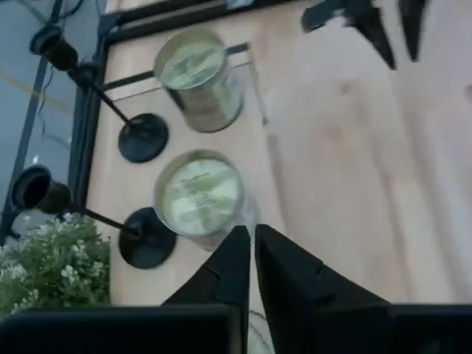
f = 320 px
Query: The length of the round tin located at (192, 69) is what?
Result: about 0.11 m
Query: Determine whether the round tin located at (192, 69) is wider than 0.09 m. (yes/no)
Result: no
